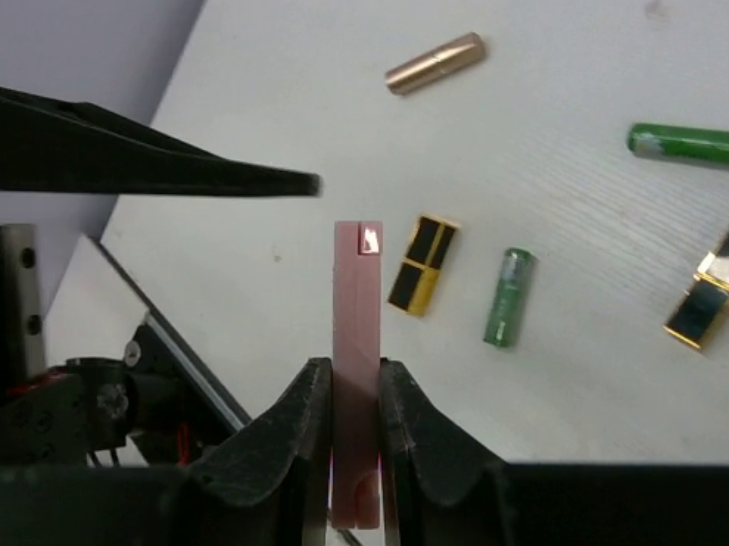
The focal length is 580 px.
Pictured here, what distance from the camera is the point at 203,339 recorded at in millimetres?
596

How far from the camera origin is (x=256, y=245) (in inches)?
22.34

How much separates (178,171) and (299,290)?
39.5 cm

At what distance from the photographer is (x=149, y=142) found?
13.6cm

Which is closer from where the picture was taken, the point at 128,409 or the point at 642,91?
the point at 642,91

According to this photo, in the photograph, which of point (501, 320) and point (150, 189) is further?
point (501, 320)

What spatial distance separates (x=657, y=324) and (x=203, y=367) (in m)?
0.420

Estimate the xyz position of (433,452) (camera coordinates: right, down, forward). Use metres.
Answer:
(0.010, 0.026, 0.084)

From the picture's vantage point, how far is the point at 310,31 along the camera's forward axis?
563 millimetres

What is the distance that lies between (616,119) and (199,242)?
42.0 centimetres

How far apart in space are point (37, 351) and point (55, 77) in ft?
1.859

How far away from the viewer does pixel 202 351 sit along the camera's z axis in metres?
0.593

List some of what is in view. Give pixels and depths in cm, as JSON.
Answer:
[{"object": "rose-gold tube", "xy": [435, 64], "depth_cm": 45.5}, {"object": "green tube", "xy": [510, 296], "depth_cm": 39.6}, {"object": "pink palette", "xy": [358, 277], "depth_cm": 13.6}, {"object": "black-gold lipstick", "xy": [420, 265], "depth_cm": 43.4}]

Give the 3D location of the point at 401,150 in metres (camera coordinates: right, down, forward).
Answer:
(0.030, -0.100, 0.482)

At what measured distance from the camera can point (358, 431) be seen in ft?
0.426

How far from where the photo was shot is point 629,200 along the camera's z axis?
1.226 feet

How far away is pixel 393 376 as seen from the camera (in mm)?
126

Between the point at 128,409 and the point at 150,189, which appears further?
the point at 128,409
